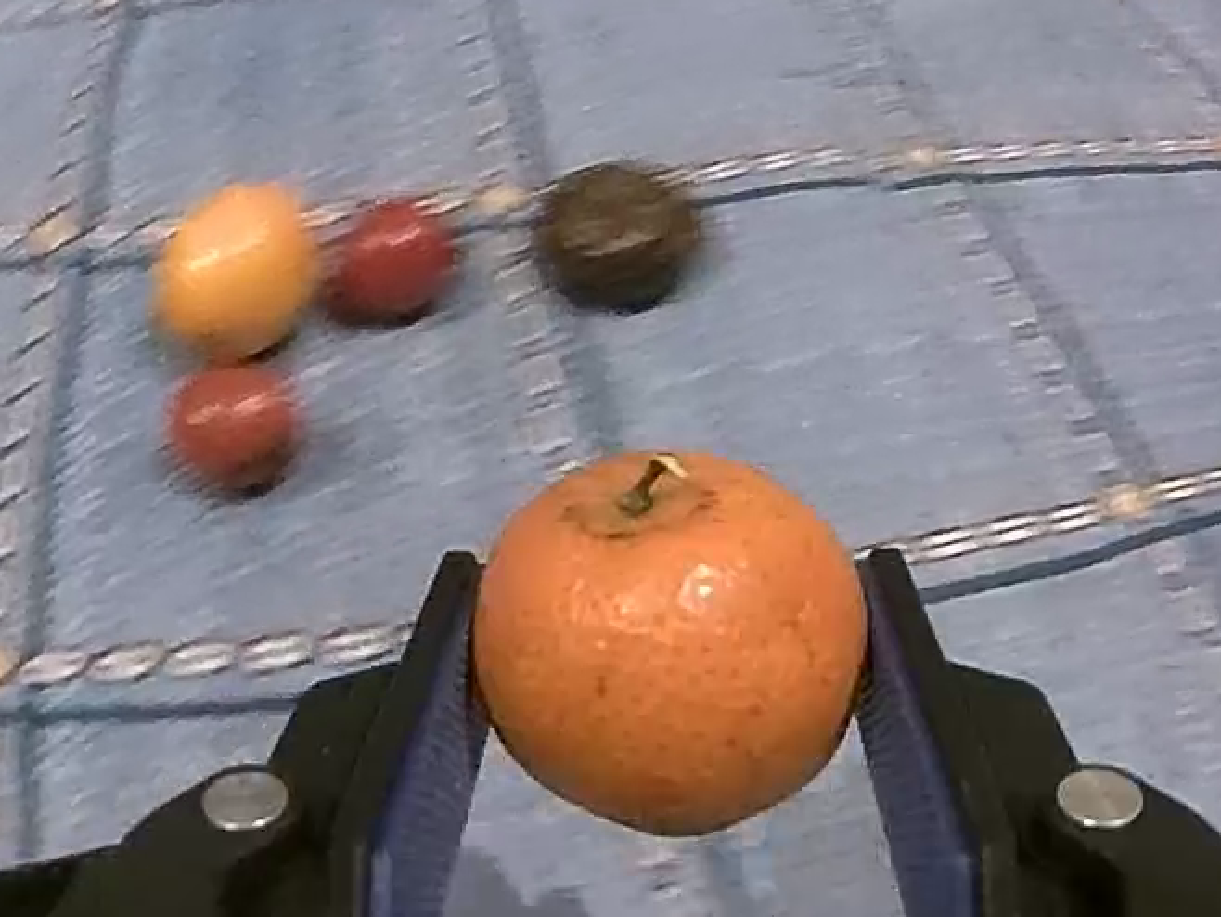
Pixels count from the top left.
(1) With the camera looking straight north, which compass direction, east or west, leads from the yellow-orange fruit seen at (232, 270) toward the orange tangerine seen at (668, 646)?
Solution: East
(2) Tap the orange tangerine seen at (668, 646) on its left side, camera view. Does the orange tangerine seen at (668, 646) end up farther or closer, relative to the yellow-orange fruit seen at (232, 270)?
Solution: Farther
